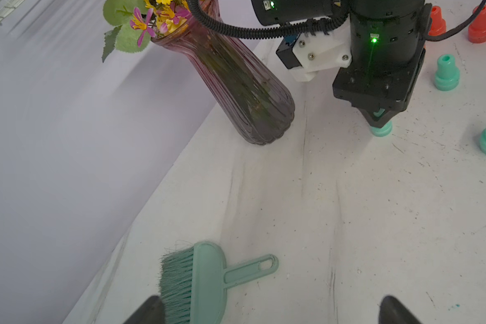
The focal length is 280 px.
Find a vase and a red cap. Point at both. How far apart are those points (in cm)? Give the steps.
Vase: at (254, 99), depth ≈ 40.0 cm
Red cap: at (481, 28), depth ≈ 34.2 cm
Offset in the image plane ≈ 29.1 cm
Depth offset = 40.0 − 34.2 = 5.8 cm
Total distance = √(offset in the image plane² + depth offset²) = √(29.1² + 5.8²) = 29.7 cm
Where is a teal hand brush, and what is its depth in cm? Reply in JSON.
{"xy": [196, 278], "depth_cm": 38.7}
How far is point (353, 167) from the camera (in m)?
0.358
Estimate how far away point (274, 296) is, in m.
0.329
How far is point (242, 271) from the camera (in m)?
0.363
